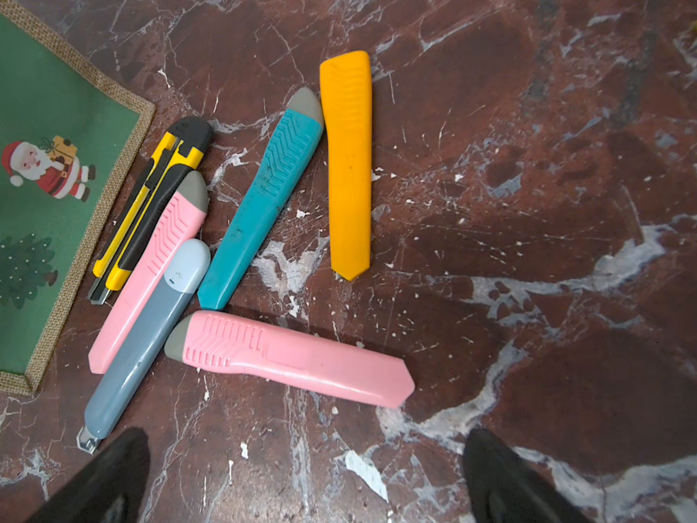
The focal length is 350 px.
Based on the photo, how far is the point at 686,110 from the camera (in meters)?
0.19

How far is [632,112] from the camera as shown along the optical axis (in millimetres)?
197

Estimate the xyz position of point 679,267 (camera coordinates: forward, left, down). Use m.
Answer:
(0.180, -0.148, 0.002)

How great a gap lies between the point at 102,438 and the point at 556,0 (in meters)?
0.39

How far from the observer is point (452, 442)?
187mm

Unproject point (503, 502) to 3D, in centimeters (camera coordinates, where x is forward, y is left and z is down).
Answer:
(8.5, -3.4, 5.0)

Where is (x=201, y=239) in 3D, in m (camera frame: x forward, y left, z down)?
(0.250, 0.112, -0.016)

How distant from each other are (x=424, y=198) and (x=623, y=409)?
0.421 ft

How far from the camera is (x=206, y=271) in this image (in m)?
0.23

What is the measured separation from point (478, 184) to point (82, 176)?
1.004 feet

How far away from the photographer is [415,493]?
0.19 metres

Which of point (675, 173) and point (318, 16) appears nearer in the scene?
point (675, 173)

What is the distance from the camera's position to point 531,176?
0.20 meters

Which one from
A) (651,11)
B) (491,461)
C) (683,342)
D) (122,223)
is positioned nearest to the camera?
(491,461)

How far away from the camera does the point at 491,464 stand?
89 mm

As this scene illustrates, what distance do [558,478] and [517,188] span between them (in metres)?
0.13

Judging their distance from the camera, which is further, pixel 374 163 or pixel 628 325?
pixel 374 163

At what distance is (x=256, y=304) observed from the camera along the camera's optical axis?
228 millimetres

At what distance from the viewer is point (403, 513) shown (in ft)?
0.61

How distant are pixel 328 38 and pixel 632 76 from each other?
18.4cm

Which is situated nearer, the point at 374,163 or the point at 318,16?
the point at 374,163

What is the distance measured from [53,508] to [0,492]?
31.7 centimetres

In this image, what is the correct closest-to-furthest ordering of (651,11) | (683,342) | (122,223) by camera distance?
(683,342) → (651,11) → (122,223)
